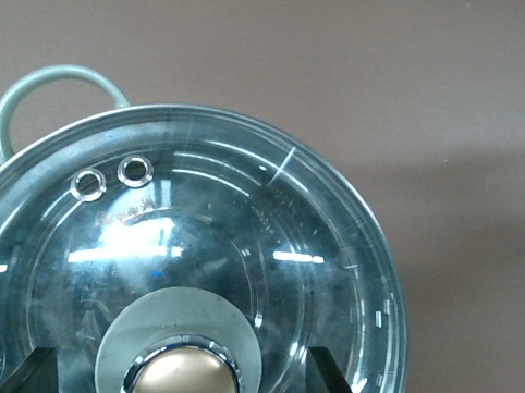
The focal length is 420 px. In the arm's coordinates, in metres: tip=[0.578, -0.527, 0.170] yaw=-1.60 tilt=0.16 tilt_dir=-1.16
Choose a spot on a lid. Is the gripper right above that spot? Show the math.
Lid: pixel (163, 292)
Spot straight below the gripper: (182, 357)
Gap right in the image ≈ -0.006 m
Gap up in the image ≈ 0.023 m
Image right, in the arm's axes = (cos(yaw), sin(yaw)) = (cos(-1.60), sin(-1.60)) = (-0.029, -1.000)
Image up, in the arm's axes = (-sin(yaw), cos(yaw)) = (1.000, -0.029)
Move = gap right × image right + gap up × image up = -0.006 × (-0.029, -1.000) + 0.023 × (1.000, -0.029) = (0.023, 0.005) m
Goal = tip + move = (0.578, -0.527) + (0.023, 0.005) = (0.601, -0.522) m
Distance to move = √(0.023² + 0.005²) = 0.024 m
Lined up (within 0.02 m)? 0.024 ≥ 0.02, so no
